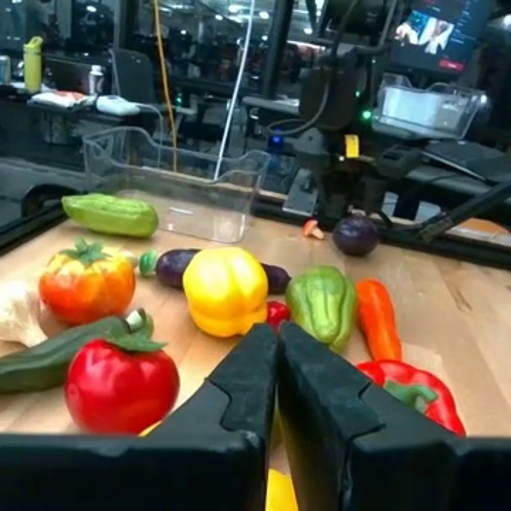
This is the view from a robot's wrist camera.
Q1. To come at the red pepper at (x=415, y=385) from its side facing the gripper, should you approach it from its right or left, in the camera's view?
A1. left

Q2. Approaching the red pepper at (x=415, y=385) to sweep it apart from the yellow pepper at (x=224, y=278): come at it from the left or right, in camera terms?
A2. left

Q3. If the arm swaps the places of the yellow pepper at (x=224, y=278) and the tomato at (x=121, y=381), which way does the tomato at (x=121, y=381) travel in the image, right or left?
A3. right

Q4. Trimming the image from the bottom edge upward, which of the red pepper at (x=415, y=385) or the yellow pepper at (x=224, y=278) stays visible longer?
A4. the yellow pepper

